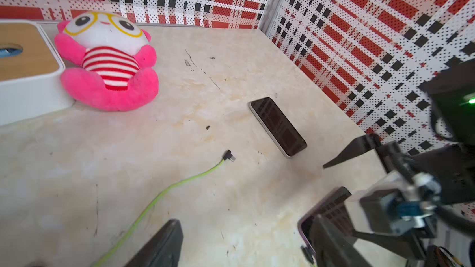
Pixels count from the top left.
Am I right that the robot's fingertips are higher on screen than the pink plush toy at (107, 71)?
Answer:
no
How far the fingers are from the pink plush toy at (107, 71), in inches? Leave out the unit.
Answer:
11.3
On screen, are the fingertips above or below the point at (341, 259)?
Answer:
above
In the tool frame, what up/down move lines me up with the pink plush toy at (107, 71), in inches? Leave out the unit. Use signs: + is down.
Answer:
-1.0
